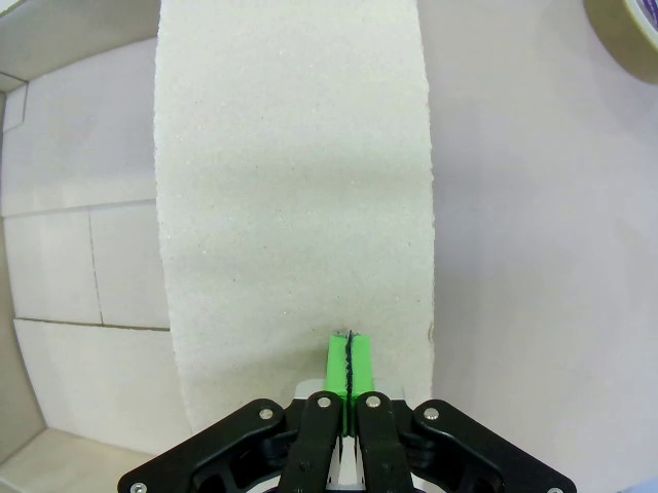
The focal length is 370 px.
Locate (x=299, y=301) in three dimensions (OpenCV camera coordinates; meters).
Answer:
(-0.014, 0.019, 0.150)

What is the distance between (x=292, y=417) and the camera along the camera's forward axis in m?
0.10

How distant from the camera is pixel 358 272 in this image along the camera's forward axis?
0.15 metres

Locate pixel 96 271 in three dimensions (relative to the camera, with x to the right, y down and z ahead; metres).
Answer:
(-0.185, 0.013, 0.248)

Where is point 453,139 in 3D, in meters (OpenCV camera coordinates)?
(0.077, -0.074, 0.224)

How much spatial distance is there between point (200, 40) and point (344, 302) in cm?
12.6

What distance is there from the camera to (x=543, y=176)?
223 millimetres

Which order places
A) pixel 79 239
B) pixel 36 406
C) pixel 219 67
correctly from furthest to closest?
pixel 36 406, pixel 79 239, pixel 219 67

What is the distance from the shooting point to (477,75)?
0.22m

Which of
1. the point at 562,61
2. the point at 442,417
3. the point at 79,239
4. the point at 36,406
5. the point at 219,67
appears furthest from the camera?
the point at 36,406

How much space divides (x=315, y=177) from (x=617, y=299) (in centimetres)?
25.4

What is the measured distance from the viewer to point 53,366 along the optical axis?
0.27 meters

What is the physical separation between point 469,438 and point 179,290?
0.12 meters

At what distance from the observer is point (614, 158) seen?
217mm

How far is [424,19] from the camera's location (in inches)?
8.36

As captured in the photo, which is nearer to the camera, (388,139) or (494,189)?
(388,139)

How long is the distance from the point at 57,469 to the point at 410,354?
1.066 feet

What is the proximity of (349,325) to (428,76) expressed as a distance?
0.17 m

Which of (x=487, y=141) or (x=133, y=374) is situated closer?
(x=487, y=141)

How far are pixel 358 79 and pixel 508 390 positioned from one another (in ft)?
0.78

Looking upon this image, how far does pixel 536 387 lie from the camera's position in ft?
0.80

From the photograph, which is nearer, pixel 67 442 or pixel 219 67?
pixel 219 67

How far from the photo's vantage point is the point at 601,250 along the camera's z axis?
227mm
